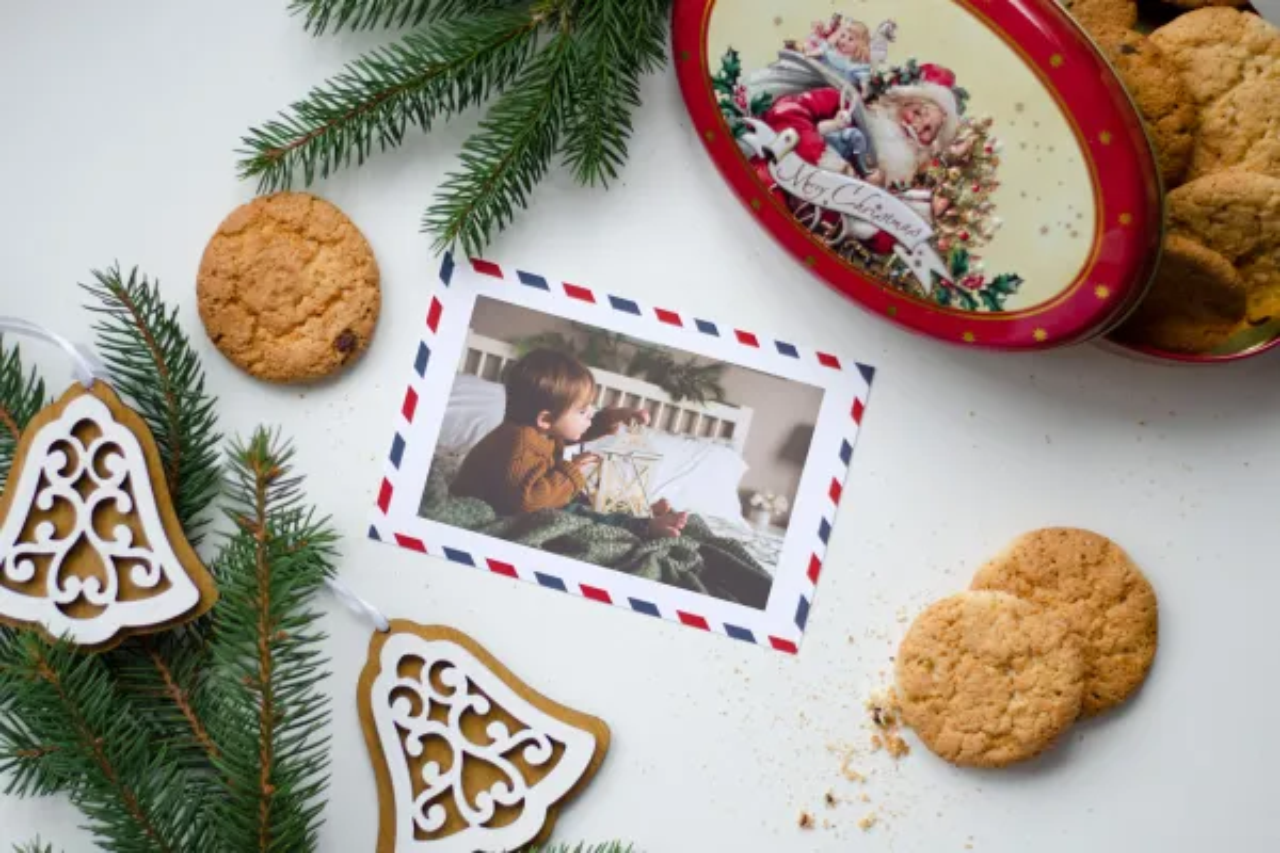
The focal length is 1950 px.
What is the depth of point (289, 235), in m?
0.648
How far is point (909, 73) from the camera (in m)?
0.601
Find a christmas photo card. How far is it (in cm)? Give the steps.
Location: (621, 453)
Edge pixels: (404, 393), (835, 508)
Span in pixels = √((835 - 404)² + (508 - 393)²) = 446 px
True span ≈ 15.1 cm
Distance from the camera = focal length · true span / span in pixels = 1950 · 15.1 / 446 = 66.0 cm
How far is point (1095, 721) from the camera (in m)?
0.654
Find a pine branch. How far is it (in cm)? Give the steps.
Location: (391, 94)
Edge pixels: (242, 171), (540, 20)
Span in pixels = √((540 - 242)² + (171 - 20)²) = 334 px
True span ≈ 10.9 cm
Distance from the camera = focal length · true span / span in pixels = 1950 · 10.9 / 334 = 63.6 cm
